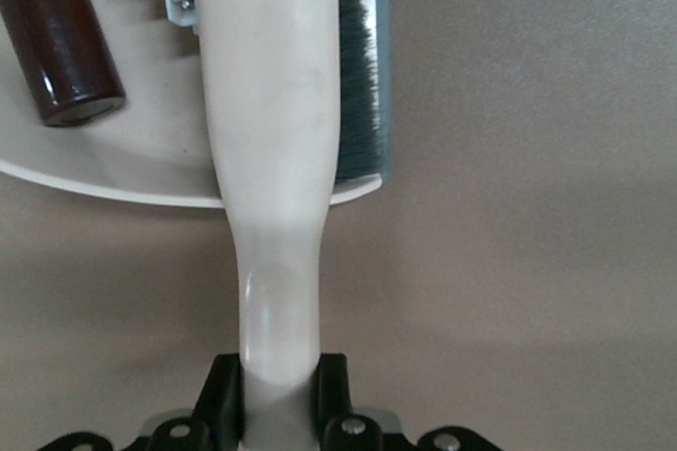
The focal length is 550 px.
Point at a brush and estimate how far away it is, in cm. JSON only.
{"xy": [270, 57], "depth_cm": 13.9}
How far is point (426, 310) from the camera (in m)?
0.196
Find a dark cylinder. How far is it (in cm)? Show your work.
Position in the image: (58, 41)
Edge pixels: (15, 54), (98, 22)
Size in pixels = sqrt((98 - 15)^2 + (54 - 22)^2) = 89 px
Real size: about 2.9 cm
Depth = focal length * real size / size in pixels = 550 * 2.9 / 89 = 17.9 cm
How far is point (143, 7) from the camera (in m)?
0.201
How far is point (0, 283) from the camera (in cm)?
21.4
